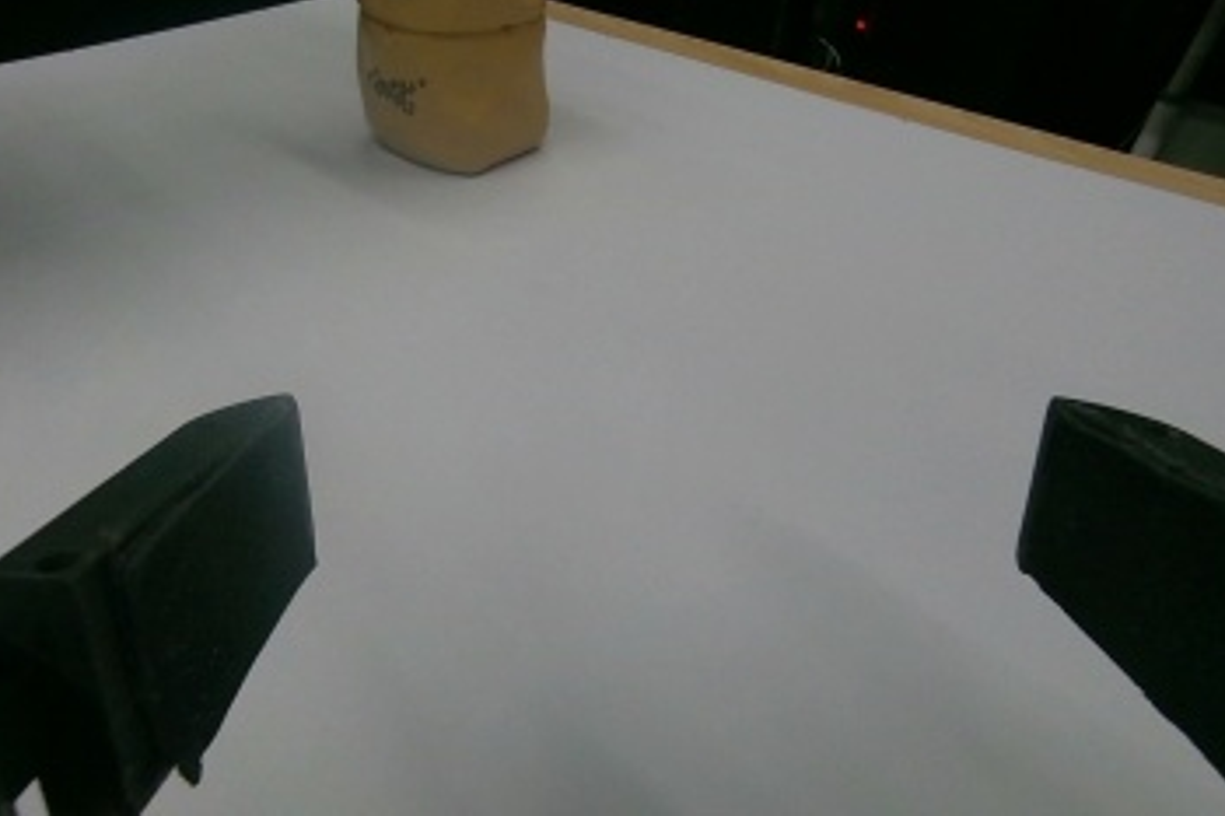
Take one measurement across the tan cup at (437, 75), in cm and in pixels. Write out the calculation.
Real size ≈ 7.8 cm
Edges: (358, 75), (544, 75)
Size in pixels = 544 - 358 = 186 px
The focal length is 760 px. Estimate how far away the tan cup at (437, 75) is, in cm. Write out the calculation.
Depth = focal length · real size / size in pixels = 760 · 7.8 / 186 = 31.9 cm
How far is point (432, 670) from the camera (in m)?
0.155
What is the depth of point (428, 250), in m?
0.276
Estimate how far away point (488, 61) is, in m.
0.297
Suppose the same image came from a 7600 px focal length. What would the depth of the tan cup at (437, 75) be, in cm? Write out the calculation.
Depth = focal length · real size / size in pixels = 7600 · 7.8 / 186 = 318.7 cm
